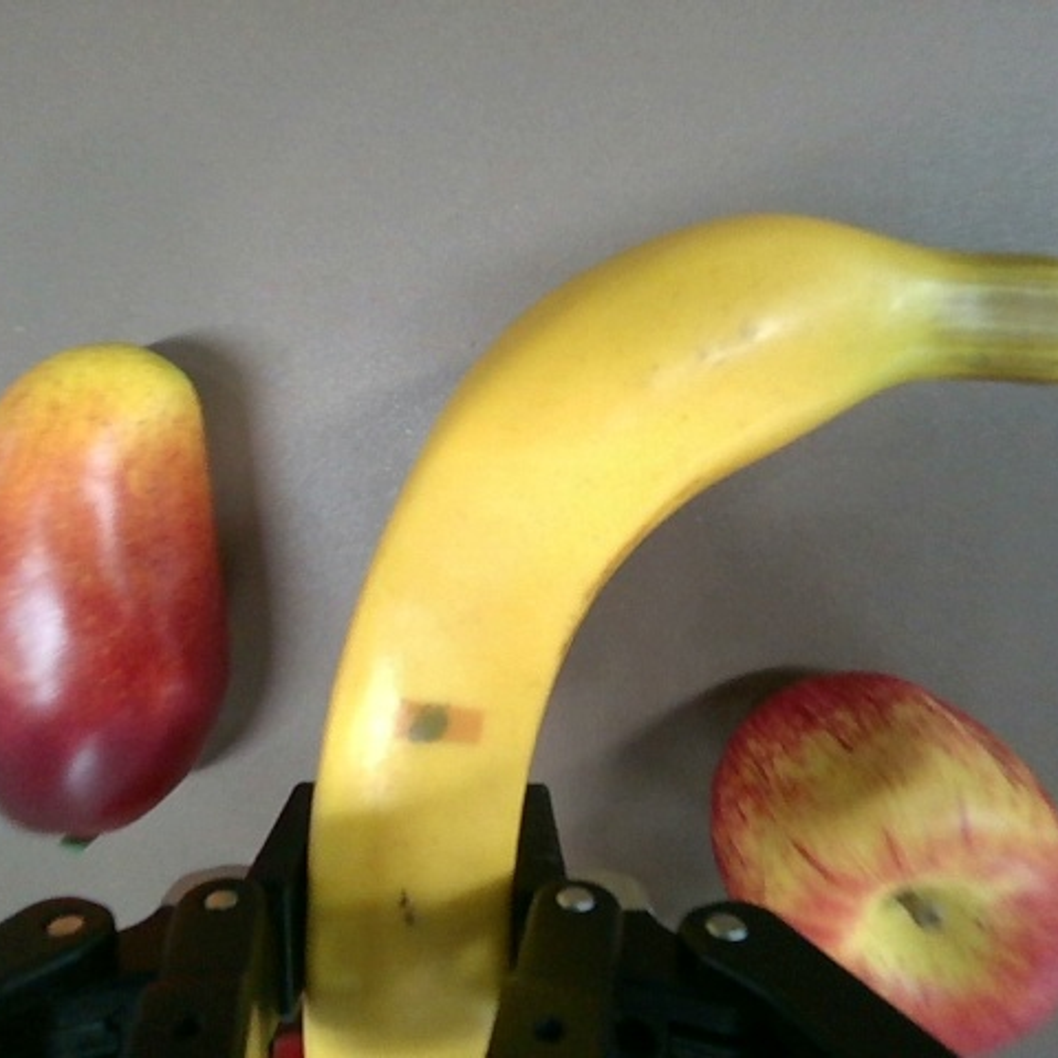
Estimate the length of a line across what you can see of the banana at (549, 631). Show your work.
Physical size ≈ 13.2 cm
Edge pixels: (309, 900), (898, 241)
Size in pixels = sqrt((898 - 309)^2 + (900 - 241)^2) = 884 px
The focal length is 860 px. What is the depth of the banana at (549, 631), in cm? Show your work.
Distance from the camera = focal length * physical size / size in pixels = 860 * 13.2 / 884 = 12.8 cm
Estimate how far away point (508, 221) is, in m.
0.210
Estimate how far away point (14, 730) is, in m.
0.190
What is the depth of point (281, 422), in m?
0.226
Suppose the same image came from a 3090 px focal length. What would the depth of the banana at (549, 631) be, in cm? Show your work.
Distance from the camera = focal length * physical size / size in pixels = 3090 * 13.2 / 884 = 46.1 cm
